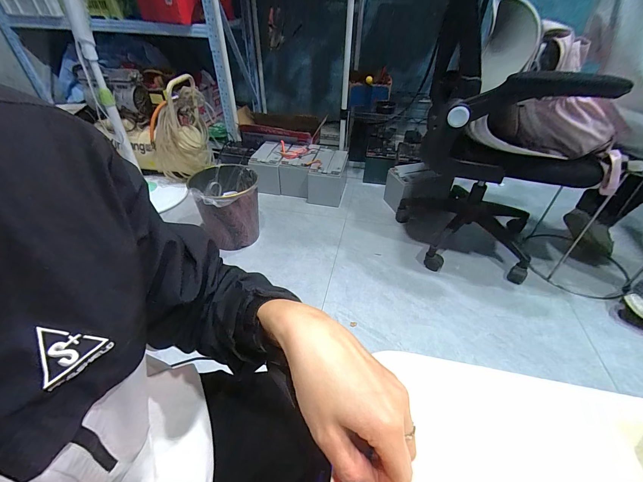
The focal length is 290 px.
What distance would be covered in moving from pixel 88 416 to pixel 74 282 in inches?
4.16

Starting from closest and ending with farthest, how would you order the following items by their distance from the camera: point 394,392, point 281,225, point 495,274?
point 394,392 < point 495,274 < point 281,225

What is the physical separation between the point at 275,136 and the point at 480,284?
3.786ft

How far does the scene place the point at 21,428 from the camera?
0.558 feet

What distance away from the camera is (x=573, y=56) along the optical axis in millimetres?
668

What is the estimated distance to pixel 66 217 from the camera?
18.2 centimetres

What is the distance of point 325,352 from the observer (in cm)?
19.4

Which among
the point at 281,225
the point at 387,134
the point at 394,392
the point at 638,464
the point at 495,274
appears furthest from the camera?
the point at 387,134

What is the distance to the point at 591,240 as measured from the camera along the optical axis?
3.589ft

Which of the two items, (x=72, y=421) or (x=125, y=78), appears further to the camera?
(x=125, y=78)

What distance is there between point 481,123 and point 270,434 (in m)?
0.847

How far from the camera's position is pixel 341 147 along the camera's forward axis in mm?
1786

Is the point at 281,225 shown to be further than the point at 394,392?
Yes

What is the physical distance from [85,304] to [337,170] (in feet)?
3.872

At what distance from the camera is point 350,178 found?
158.0 cm

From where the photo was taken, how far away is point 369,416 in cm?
17.6

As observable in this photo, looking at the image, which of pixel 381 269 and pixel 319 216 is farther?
pixel 319 216

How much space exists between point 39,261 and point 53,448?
122 millimetres

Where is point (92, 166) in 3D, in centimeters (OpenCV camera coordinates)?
(-15.6, -5.1, 19.9)

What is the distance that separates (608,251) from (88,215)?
5.099ft

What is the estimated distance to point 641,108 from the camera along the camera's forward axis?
73.3 cm

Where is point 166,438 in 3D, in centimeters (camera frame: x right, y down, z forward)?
(-17.8, 22.7, 33.5)

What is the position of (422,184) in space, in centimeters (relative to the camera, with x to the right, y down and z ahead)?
(43.3, -24.4, 125.7)
